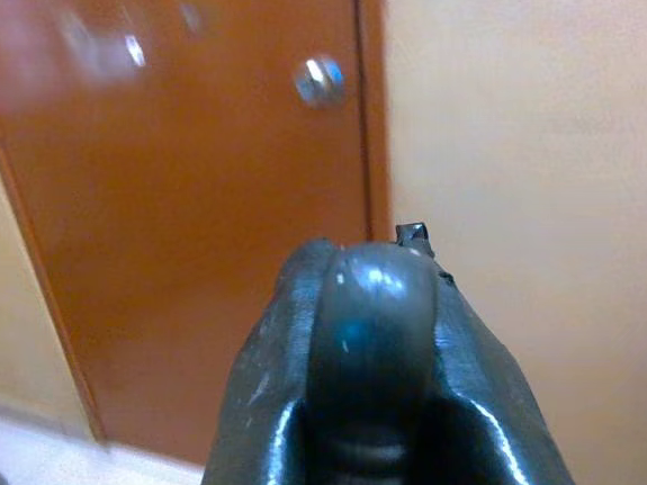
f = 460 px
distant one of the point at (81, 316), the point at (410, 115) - The point at (81, 316)
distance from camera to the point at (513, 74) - 54.8 centimetres
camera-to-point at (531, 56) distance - 53.4 centimetres
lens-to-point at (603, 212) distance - 57.1 centimetres
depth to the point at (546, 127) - 55.7 centimetres
